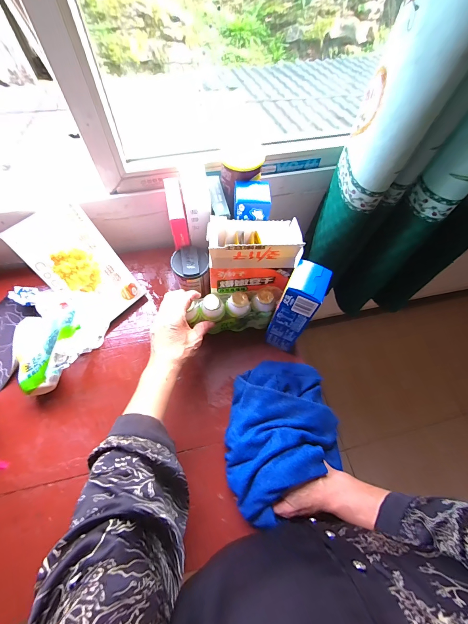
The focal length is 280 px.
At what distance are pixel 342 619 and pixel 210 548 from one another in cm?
26.0

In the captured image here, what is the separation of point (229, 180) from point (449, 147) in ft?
1.001

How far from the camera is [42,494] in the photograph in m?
0.421

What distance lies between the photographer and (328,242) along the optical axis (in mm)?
551

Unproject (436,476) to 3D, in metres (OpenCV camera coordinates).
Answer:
(1.085, 0.881, 1.523)

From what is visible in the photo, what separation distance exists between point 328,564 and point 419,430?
5.427 feet

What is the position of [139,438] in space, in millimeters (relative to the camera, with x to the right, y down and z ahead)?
(-113, 152, 340)

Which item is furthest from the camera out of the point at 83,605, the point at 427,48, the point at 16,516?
the point at 16,516

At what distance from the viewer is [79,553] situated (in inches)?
9.74

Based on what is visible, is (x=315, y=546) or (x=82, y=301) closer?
(x=315, y=546)

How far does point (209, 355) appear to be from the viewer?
51.8cm

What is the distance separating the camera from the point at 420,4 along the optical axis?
28.3cm

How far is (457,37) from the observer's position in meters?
0.268

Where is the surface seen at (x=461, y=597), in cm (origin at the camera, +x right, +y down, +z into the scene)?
(16.7, 21.0, 20.9)

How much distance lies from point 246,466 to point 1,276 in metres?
0.613

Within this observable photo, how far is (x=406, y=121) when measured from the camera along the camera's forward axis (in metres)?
0.339

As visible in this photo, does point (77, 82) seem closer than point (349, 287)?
Yes

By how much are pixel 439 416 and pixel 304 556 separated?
64.84 inches

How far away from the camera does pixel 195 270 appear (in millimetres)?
476

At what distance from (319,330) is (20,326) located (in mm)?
1268

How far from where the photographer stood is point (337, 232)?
1.685 feet

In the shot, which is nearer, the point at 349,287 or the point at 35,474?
the point at 35,474

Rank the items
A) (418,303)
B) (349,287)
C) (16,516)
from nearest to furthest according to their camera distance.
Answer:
1. (16,516)
2. (349,287)
3. (418,303)
